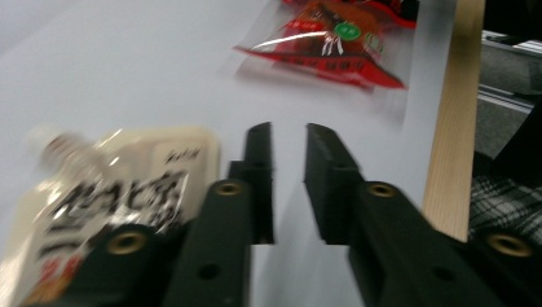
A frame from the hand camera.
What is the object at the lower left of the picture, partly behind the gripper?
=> A cream pouch with a spout
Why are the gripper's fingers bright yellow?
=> They aren't; they're black
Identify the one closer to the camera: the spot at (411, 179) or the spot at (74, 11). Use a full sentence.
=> Of the spot at (411, 179) and the spot at (74, 11), the lower depth value goes to the spot at (411, 179).
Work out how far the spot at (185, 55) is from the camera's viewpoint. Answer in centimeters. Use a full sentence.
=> From where the picture was taken, the spot at (185, 55) is about 20.4 cm away.
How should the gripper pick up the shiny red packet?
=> Gently, without crushing or tearing it
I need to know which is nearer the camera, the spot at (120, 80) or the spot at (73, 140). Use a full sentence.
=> Weighing the spot at (120, 80) against the spot at (73, 140) for camera distance, the nearer is the spot at (73, 140).
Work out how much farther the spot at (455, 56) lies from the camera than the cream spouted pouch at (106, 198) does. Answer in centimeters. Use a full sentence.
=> Along the optical axis, the spot at (455, 56) is offset behind the cream spouted pouch at (106, 198) by 9.3 cm.
